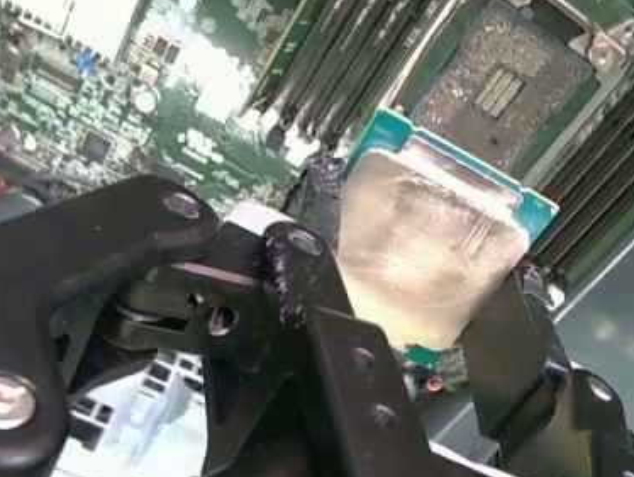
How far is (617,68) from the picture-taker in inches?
10.30

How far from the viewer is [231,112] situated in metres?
0.29

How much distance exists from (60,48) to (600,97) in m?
0.22

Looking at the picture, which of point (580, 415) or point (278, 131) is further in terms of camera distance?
point (278, 131)

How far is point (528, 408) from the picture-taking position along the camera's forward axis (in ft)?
0.39

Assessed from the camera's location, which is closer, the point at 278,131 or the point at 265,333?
the point at 265,333

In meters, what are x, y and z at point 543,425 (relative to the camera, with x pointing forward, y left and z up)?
(0.111, -0.039, -0.032)

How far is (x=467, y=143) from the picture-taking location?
0.925 feet

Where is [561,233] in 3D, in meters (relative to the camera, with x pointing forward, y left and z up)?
(0.300, -0.111, 0.002)

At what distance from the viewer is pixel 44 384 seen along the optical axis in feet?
0.22

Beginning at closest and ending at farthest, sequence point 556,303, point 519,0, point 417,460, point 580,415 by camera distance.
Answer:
1. point 417,460
2. point 580,415
3. point 519,0
4. point 556,303

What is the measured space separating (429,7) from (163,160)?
0.13 metres

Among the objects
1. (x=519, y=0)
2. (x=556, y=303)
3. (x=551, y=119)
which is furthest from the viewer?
(x=556, y=303)

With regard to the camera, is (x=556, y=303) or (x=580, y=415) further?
(x=556, y=303)

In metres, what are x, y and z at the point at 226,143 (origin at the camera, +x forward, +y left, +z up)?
(0.297, 0.038, 0.040)

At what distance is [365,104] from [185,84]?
74mm

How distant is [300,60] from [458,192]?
15.0 centimetres

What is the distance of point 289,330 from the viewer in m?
0.09

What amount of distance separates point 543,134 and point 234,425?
218 mm

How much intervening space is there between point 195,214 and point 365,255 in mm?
50

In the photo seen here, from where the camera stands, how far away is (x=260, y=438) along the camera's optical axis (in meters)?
0.09

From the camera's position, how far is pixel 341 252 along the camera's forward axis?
0.15m

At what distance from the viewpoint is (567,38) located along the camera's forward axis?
0.846 ft
